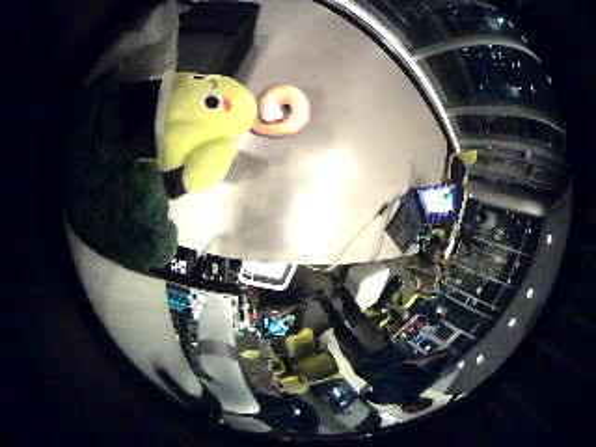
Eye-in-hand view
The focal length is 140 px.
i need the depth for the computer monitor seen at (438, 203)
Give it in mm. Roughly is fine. 586
